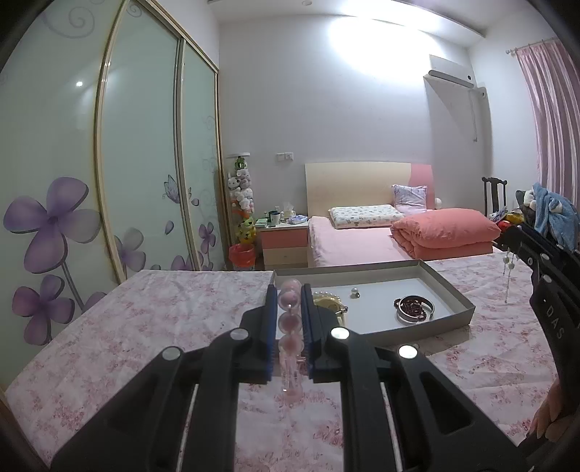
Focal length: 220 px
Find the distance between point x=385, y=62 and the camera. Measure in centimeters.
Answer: I'd estimate 182 cm.
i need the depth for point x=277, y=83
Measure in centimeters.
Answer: Somewhere near 198 cm.
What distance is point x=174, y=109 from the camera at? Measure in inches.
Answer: Around 50 in.
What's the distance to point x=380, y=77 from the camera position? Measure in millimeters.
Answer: 1887 mm.
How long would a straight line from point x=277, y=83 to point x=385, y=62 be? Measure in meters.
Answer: Approximately 1.31 m.
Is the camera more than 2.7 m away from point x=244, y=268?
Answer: No
